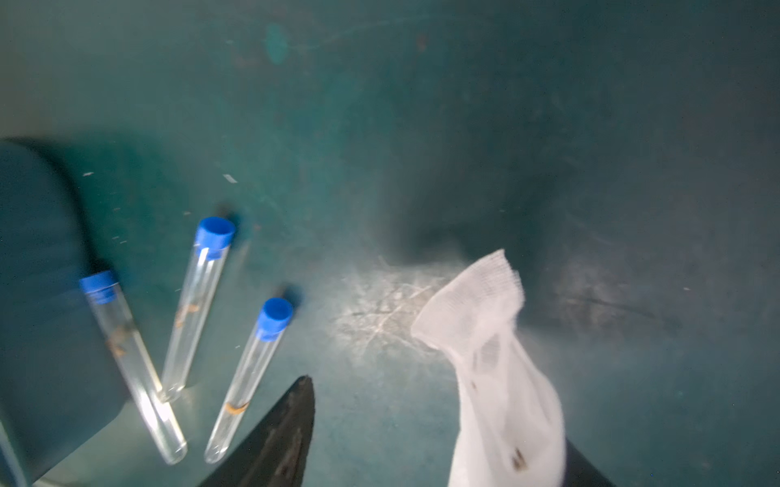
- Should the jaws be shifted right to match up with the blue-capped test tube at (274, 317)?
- No
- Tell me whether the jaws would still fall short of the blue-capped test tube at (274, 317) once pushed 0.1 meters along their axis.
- No
